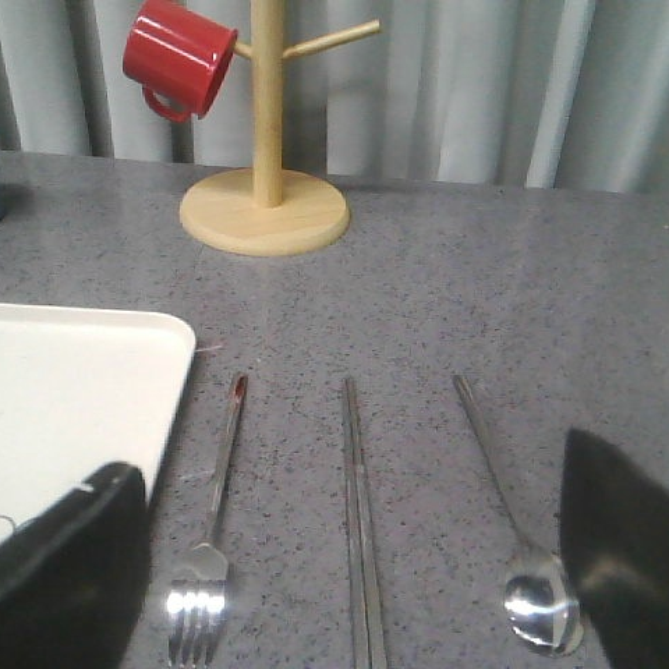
Could you work out how far sideways the hand has to go to line up with the fork seen at [197, 600]?
a) 7.0 centimeters right
b) 7.0 centimeters left
=> b) 7.0 centimeters left
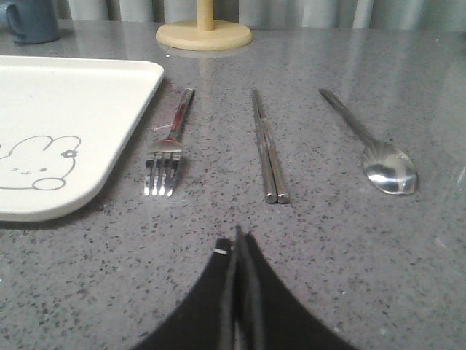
Could you work out how far sideways the hand has to go to line up with the fork seen at [164, 153]?
a) 5.0 centimeters right
b) 5.0 centimeters left
=> b) 5.0 centimeters left
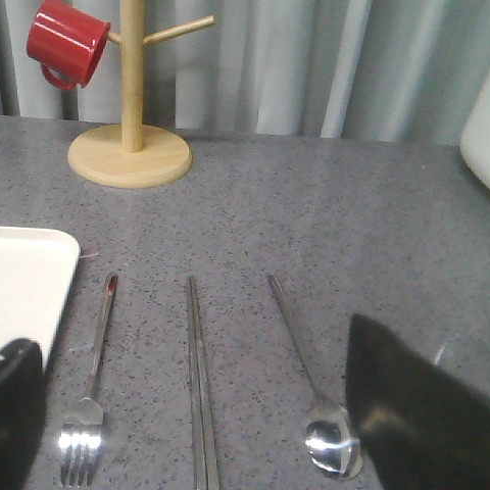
Could you work out how far sideways the hand has to go to line up with the spoon seen at [331, 439]?
a) 8.8 centimeters right
b) 8.8 centimeters left
=> a) 8.8 centimeters right
